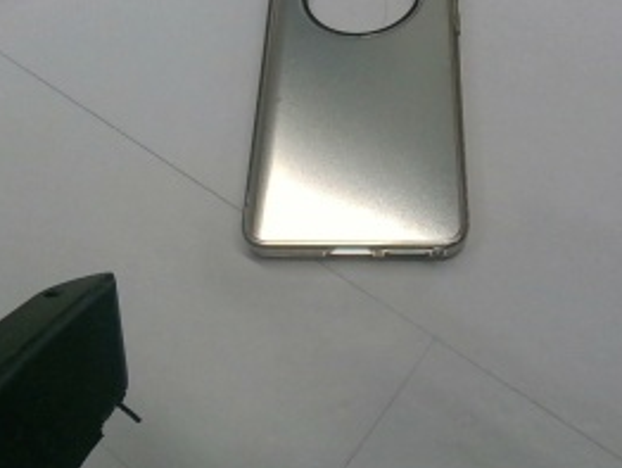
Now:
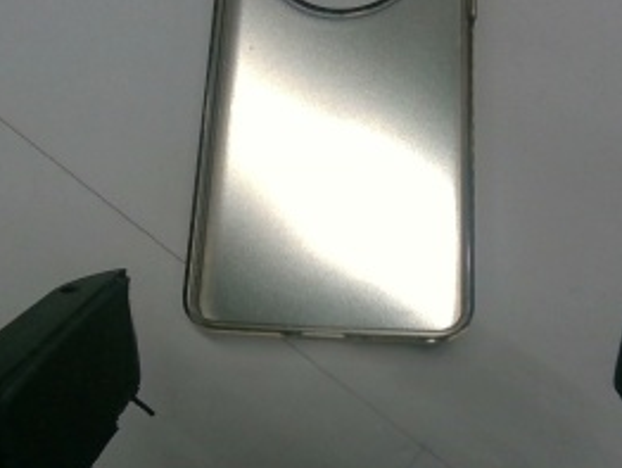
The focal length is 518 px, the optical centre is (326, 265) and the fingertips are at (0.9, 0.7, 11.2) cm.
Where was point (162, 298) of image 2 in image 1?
[221, 235]
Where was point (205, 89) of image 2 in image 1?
[258, 92]
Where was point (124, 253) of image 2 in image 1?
[189, 205]
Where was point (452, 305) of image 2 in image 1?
[454, 224]
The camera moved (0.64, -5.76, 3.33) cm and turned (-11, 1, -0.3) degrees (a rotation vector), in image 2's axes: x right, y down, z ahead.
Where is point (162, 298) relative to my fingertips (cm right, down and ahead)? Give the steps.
In image 1: (221, 235)
Lens distortion: small
Without the rotation = (221, 235) rotated by (11, -1, 0.3) degrees = (209, 132)
Shift in y = 132 - 298 = -166 px
Pixels from centre = 132 - 265 = -133 px
Depth = (focal length * move down - pixels from centre * move ahead) / shift = (518 * (-5.76) - (-133) * 3.33) / (-166) = (-2983.68 - (-442.89)) / (-166) = -2540.79 / (-166) = 15.3 cm
Right of the camera = (x - centre x) * depth / focal length = (162 - 326) * 15.3 / 518 = -4.8 cm
Down from the camera = (y - centre y) * depth / focal length = (298 - 265) * 15.3 / 518 = 1.0 cm
Offset = (right, down, depth) - fingertips = (-4.8, 1.0, 15.3) - (0.9, 0.7, 11.2) = (-5.7, 0.3, 4.1) cm
Between the fingers? no
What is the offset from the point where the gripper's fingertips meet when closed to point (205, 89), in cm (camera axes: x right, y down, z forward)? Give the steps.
In image 1: (258, 92)
Lens distortion: small
Without the rotation = (258, 92) rotated by (11, -1, 0.3) degrees = (243, -29)
Shift in y = -29 - 89 = -118 px
Pixels from centre = -29 - 265 = -294 px
Depth = (focal length * move down - pixels from centre * move ahead) / shift = (518 * (-5.76) - (-294) * 3.33) / (-118) = (-2983.68 - (-979.02)) / (-118) = -2004.66 / (-118) = 17.0 cm
Right of the camera = (x - centre x) * depth / focal length = (205 - 326) * 17.0 / 518 = -4.0 cm
Down from the camera = (y - centre y) * depth / focal length = (89 - 265) * 17.0 / 518 = -5.8 cm
Offset = (right, down, depth) - fingertips = (-4.0, -5.8, 17.0) - (0.9, 0.7, 11.2) = (-4.9, -6.5, 5.8) cm
Between the fingers? no
